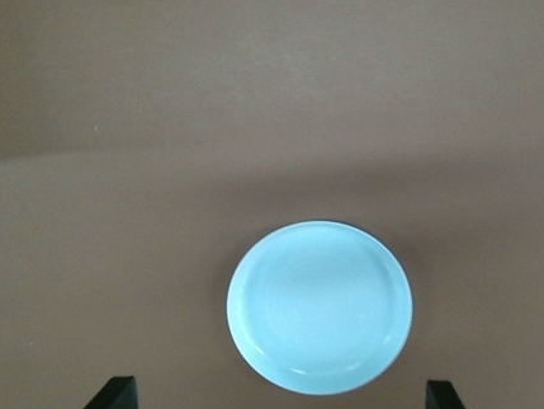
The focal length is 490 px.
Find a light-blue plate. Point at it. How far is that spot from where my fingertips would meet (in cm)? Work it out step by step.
Where the fingertips would meet: at (286, 393), depth ≈ 16.4 cm
Light-blue plate: at (320, 295), depth ≈ 50.2 cm
Forward = object depth − fingertip depth = 50.2 − 16.4 = 33.8 cm
Right of the fingertips ≈ 1.2 cm
Down from the fingertips ≈ 2.3 cm
Total distance = √(forward² + right² + down²) = √(33.8² + 1.2² + 2.3²) = 33.9 cm
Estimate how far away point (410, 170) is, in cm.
47.9
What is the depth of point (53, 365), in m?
0.523
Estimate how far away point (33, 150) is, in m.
0.483
